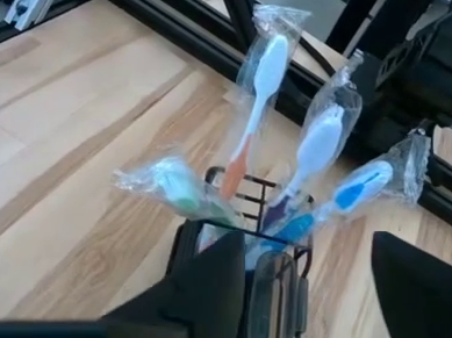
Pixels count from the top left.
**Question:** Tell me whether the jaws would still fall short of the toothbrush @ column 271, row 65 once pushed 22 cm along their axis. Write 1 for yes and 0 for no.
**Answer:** 0

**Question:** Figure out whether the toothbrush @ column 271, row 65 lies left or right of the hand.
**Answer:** left

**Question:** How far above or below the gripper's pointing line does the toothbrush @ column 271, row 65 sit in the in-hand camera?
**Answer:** 4.3 cm up

